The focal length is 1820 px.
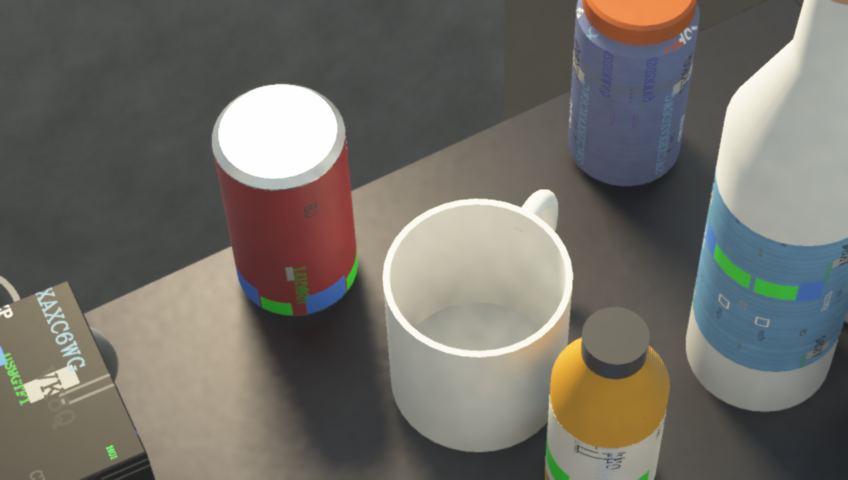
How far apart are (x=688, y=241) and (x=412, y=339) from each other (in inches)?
8.22

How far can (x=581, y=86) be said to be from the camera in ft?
3.179

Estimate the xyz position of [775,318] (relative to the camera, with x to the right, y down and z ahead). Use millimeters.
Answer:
(167, 37, 864)

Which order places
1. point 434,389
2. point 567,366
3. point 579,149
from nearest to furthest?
1. point 567,366
2. point 434,389
3. point 579,149

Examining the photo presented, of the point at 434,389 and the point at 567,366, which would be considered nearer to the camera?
the point at 567,366

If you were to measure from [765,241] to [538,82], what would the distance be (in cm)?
128.6

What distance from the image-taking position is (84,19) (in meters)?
1.322

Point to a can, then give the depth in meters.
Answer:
[287, 198], 0.885 meters

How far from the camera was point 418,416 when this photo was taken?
921mm

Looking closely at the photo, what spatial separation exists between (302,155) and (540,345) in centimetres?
14.8

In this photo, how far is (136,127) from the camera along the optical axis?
1.440m

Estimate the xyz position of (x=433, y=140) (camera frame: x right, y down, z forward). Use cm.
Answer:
(0.9, -9.1, 166.4)

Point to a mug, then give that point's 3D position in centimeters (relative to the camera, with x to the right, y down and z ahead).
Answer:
(477,304), at (2.9, 3.5, 97.4)

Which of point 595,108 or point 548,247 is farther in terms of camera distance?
point 595,108

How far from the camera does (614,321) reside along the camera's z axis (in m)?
0.812

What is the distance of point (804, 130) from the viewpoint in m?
0.769

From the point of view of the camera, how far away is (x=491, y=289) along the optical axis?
3.159 ft

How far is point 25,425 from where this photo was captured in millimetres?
770

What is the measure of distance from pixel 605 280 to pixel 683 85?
11.3 centimetres
